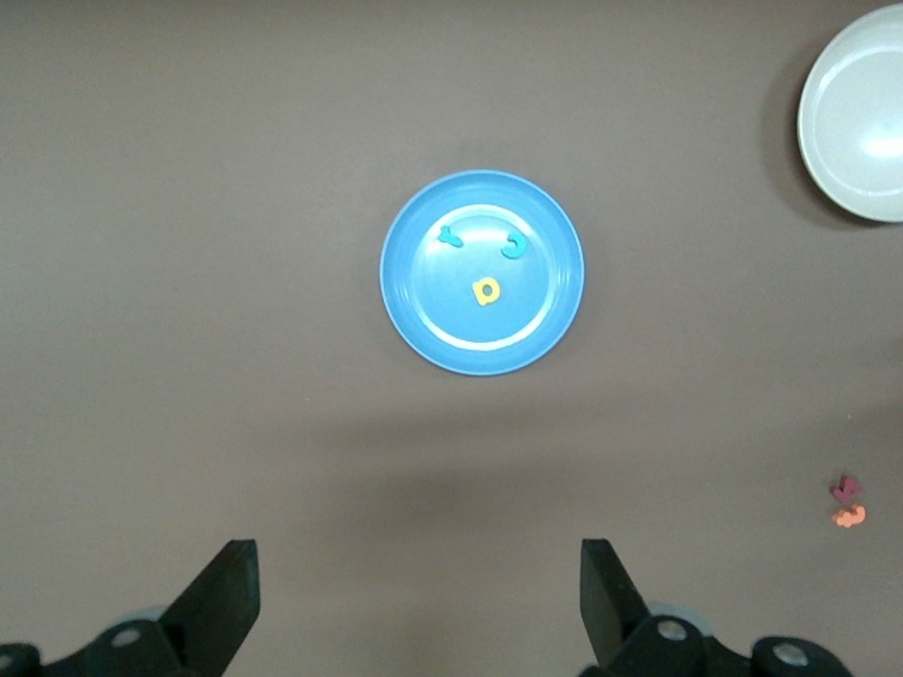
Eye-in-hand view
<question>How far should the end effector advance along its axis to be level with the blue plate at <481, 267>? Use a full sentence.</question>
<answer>Moving straight along its axis, the tool tip reaches the level of the blue plate at <481, 267> after 15.6 in.</answer>
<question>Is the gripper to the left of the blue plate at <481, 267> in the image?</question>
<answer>yep</answer>
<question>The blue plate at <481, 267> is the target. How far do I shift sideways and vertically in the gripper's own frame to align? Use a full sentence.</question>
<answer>The in-plane displacement from the gripper axis to the blue plate at <481, 267> amounts to 1.4 in right and 4.2 in up.</answer>
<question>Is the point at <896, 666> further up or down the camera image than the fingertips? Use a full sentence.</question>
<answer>The point at <896, 666> is further down in the camera image.</answer>
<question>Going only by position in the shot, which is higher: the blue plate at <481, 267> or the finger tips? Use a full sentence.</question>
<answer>In the shot, the blue plate at <481, 267> appears higher than the finger tips.</answer>
